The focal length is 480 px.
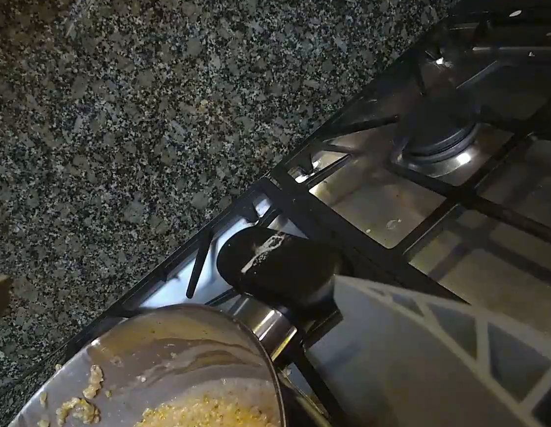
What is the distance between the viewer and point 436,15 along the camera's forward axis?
645mm

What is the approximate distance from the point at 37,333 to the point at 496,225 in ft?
1.745

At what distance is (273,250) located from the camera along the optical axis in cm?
23.3

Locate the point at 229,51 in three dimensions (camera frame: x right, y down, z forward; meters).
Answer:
(-0.049, -0.192, 0.559)

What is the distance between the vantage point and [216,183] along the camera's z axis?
0.608m

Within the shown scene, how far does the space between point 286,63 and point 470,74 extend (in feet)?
0.703

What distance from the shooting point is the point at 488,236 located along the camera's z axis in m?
0.366

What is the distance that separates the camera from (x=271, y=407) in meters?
0.255

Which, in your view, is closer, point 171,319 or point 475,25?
point 171,319

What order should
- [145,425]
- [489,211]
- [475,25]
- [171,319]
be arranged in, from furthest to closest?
[475,25] → [489,211] → [145,425] → [171,319]

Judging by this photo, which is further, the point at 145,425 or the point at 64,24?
the point at 64,24

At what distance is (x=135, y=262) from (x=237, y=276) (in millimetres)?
398

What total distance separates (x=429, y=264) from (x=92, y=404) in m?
0.258

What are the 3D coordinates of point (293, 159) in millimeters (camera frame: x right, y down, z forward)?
(23, -59, 547)

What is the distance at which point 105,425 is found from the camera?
0.946 ft

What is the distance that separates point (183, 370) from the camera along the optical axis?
11.29 inches

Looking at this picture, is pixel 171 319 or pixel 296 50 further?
pixel 296 50

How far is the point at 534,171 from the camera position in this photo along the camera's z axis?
0.344 m

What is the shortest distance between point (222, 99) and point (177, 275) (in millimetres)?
218

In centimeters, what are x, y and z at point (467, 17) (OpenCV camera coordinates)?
(22.6, -21.9, 55.0)

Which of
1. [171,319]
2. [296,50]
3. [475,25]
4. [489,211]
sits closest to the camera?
[171,319]

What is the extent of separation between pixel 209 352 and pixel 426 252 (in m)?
0.199

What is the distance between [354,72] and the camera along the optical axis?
628 millimetres
